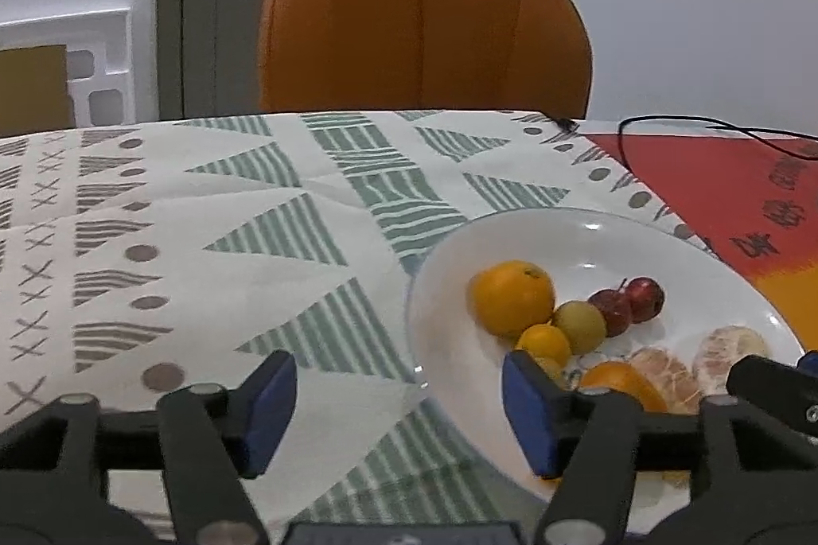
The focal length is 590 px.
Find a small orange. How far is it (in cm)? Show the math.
Location: (511, 296)
Opposite edges: (475, 317), (550, 279)
Size in the image = √((550 - 475)² + (317 - 279)²) = 84 px
Physical size ≈ 4.0 cm
Distance from the camera = focal length · physical size / size in the image = 590 · 4.0 / 84 = 28.1 cm
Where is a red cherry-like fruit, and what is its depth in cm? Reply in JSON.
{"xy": [644, 296], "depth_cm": 29.8}
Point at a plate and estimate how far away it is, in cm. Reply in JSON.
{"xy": [586, 249], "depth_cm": 32.3}
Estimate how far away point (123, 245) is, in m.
0.308
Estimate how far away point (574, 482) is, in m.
0.071
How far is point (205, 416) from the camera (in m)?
0.090
